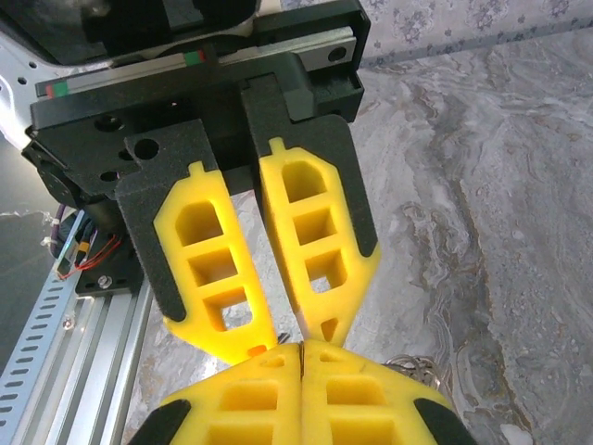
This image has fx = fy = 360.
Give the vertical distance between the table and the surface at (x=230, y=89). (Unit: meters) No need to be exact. It's 0.25 m up.
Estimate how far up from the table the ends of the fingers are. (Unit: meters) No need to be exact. The tips are 0.21 m up.
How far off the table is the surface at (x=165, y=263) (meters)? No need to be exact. Its height is 0.23 m.
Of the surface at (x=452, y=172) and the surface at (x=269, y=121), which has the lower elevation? The surface at (x=452, y=172) is lower.
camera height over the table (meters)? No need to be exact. It's 0.30 m up.
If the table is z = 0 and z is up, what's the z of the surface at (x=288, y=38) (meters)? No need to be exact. Its height is 0.25 m.
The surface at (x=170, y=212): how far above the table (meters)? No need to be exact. Its height is 0.24 m.
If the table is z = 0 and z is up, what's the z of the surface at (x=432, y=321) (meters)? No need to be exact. Its height is 0.00 m.
